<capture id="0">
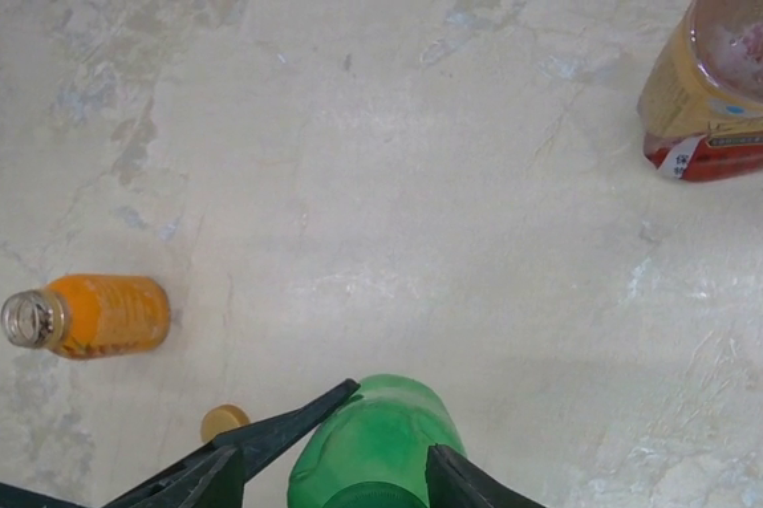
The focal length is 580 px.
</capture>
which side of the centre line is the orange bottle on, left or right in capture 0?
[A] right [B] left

B

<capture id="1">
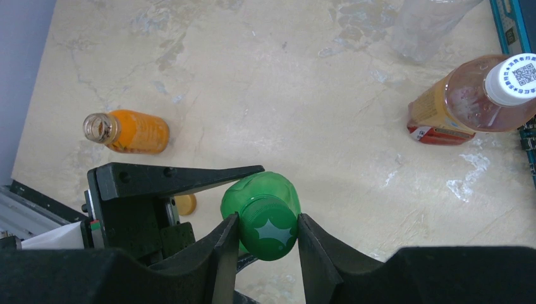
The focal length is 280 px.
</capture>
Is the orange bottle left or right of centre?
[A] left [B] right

A

